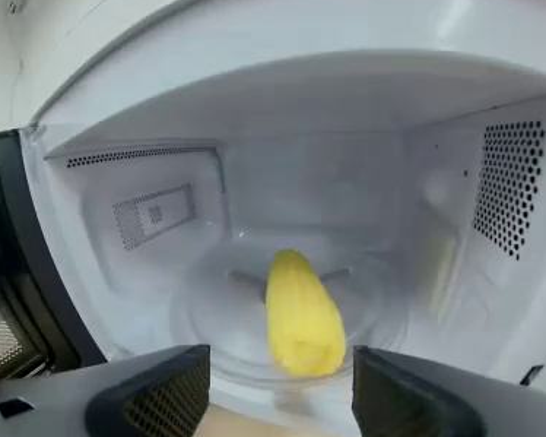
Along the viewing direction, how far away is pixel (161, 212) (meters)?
approximately 0.269 m
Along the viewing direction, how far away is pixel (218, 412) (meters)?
approximately 0.150 m
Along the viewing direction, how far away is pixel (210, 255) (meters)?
approximately 0.340 m
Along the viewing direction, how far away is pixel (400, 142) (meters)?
approximately 0.265 m
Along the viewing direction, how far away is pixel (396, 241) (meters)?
approximately 0.306 m
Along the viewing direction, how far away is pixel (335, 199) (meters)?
approximately 0.331 m
